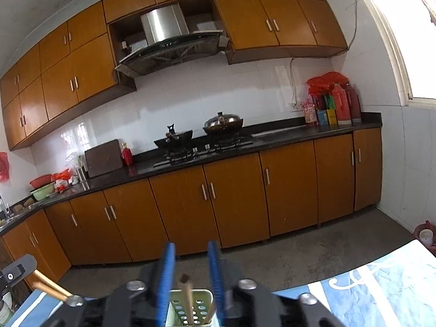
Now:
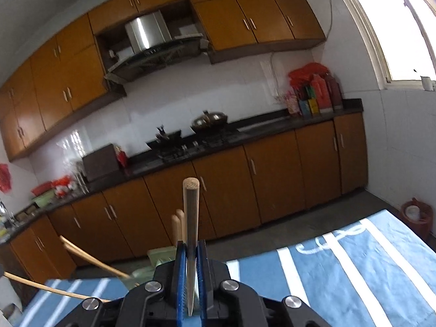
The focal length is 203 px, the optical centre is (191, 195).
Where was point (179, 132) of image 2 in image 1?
[190, 133]
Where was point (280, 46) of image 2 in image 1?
[301, 51]
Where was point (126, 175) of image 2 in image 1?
[130, 175]
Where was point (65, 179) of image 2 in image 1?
[65, 173]
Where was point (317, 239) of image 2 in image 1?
[352, 273]
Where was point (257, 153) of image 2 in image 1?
[273, 162]
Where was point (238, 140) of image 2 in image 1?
[253, 146]
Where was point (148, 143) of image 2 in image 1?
[156, 142]
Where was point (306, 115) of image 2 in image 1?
[324, 125]
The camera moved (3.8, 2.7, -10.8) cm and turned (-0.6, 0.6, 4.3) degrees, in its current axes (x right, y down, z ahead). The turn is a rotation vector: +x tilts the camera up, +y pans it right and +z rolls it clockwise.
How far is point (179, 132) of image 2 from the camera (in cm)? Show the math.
Same point in image 1: (190, 133)
Lens distortion: small
Corrected for the turn = (190, 133) rotated by (0.6, -0.6, -4.3) degrees = (183, 131)
Shift in x = 183 - 179 = 4 px, too small to triangulate
Estimated depth ≈ 154.2 cm
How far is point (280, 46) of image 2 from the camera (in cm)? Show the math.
Same point in image 1: (301, 51)
Lens distortion: too large to triangulate
Estimated depth ≈ 130.7 cm
